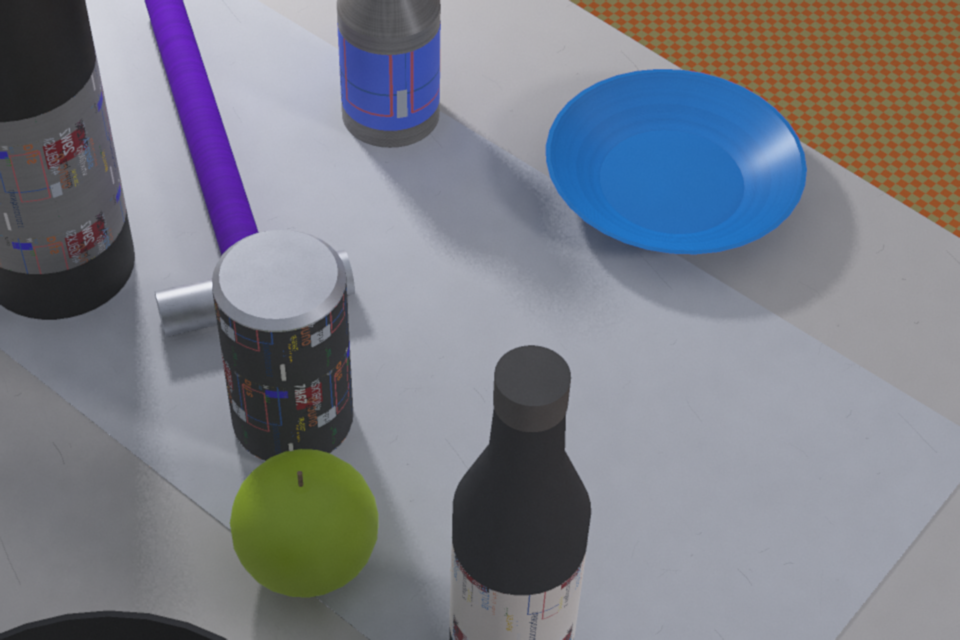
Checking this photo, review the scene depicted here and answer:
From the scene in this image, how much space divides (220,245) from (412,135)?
0.151 metres

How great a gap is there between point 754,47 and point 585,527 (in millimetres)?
1454

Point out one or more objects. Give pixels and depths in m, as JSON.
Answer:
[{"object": "bottle", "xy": [521, 512], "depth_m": 0.694}]

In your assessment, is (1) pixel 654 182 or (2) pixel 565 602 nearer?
(2) pixel 565 602

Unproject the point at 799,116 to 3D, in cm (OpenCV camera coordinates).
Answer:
(37.9, -24.1, 200.2)

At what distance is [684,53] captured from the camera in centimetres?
206.8

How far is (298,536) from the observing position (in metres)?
0.806

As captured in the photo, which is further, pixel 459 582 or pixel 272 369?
pixel 272 369

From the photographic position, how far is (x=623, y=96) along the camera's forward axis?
1.071 metres

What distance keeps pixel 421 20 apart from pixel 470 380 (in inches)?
8.60

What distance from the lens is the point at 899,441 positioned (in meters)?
0.926

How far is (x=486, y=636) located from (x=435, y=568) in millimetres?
111

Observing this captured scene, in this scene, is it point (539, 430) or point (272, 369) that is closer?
point (539, 430)

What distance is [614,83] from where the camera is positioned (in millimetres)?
1070

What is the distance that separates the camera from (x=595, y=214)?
1.006 m

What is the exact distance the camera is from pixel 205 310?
94.5cm

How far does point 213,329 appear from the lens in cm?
96.3

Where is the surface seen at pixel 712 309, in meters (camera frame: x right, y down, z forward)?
(0.135, -0.006, 0.983)
